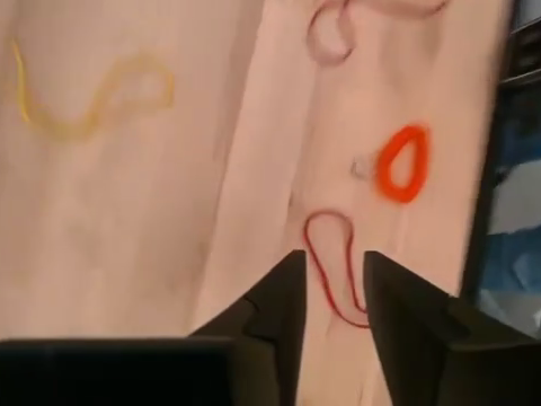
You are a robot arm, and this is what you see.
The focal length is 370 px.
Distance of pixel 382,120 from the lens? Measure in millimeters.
About 267 millimeters.
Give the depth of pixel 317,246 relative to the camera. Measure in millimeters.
About 256 millimeters.
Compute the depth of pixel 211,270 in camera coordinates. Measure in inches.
About 9.6 inches.
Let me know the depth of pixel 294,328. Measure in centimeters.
About 7.7 centimeters.
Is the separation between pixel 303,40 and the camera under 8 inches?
No.
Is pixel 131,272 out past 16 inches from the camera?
No.
